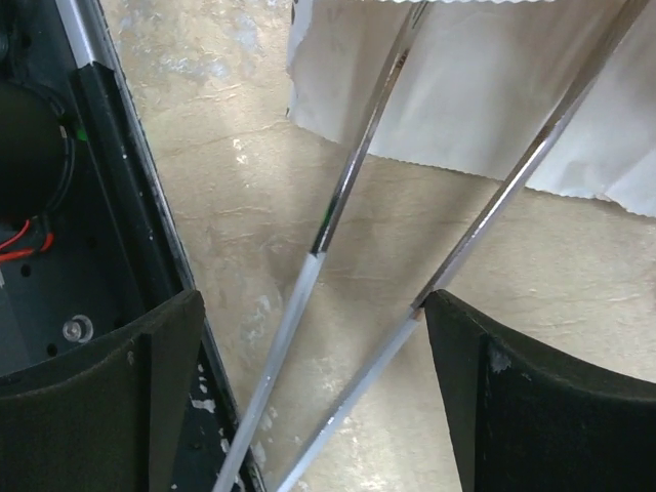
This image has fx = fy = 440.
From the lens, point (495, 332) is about 10.4 cm away.
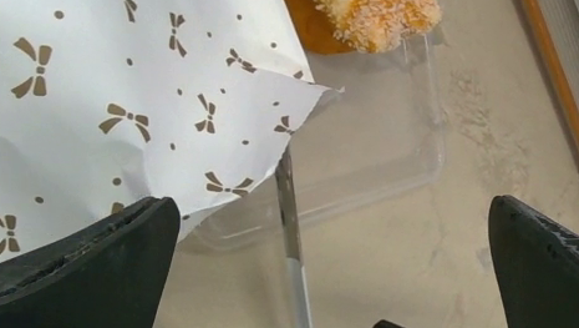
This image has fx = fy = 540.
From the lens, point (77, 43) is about 17.5 cm away.
